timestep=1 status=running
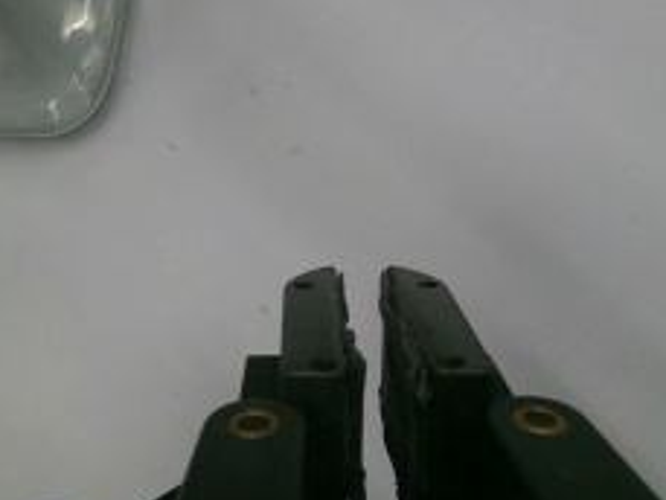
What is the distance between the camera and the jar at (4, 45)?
182 millimetres
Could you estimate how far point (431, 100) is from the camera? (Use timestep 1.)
178 millimetres
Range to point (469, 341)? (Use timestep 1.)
77 millimetres
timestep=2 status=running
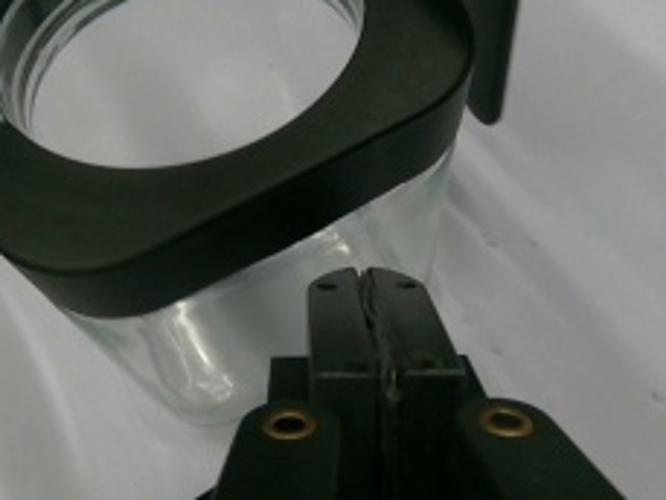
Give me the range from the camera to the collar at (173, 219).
79 millimetres
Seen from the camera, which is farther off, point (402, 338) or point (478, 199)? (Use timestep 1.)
point (478, 199)
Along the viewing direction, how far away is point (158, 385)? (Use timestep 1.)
153 millimetres
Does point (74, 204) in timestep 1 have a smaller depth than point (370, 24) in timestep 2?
nope
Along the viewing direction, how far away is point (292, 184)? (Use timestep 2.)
81 millimetres
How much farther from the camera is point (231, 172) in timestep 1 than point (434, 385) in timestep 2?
97 millimetres
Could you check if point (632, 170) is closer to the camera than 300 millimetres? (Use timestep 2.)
yep
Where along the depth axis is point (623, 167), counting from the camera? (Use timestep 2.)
177 millimetres
